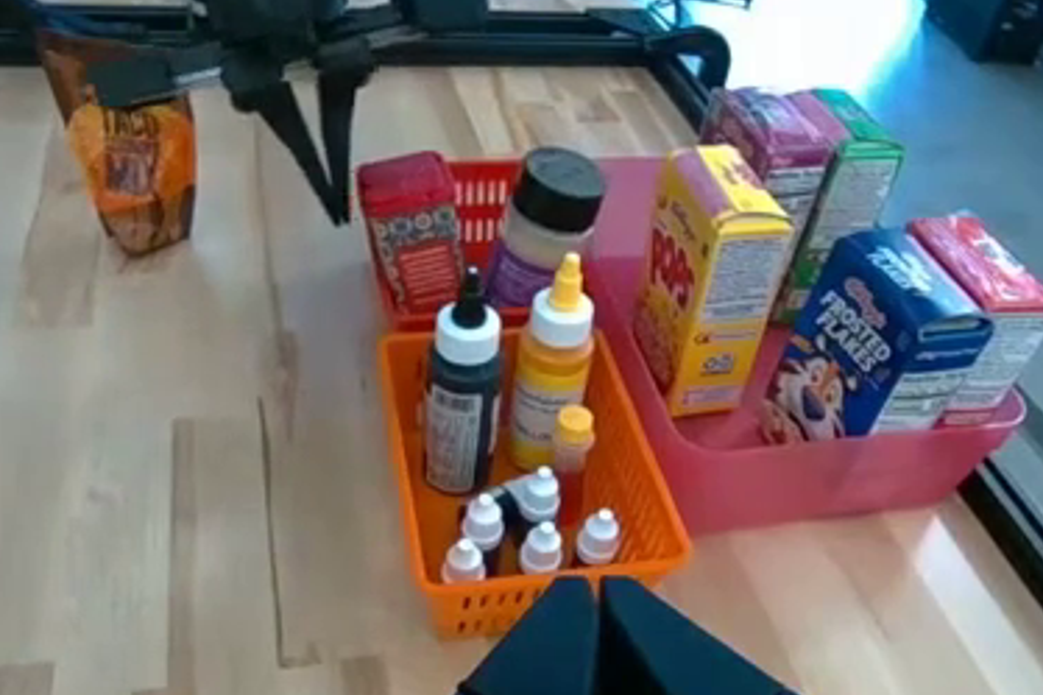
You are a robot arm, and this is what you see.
the jar at pixel (547, 221) span across:
43 millimeters
longest extent of the jar at pixel (547, 221):
81 millimeters
